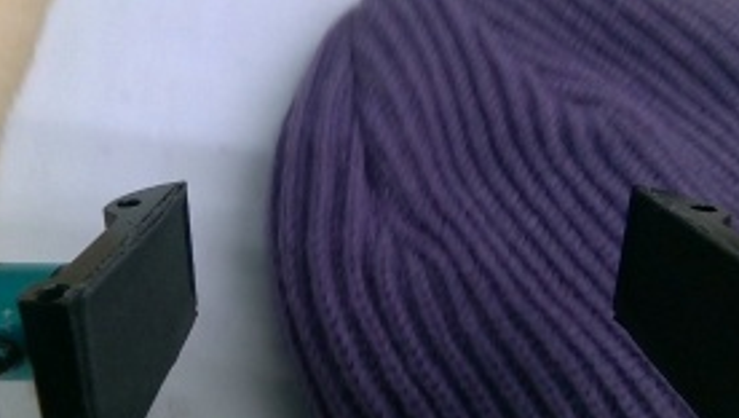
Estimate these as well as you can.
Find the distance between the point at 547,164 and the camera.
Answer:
0.132 meters
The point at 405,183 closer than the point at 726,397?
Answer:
no
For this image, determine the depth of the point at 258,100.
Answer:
0.145 meters
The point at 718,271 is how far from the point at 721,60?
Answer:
0.103 meters
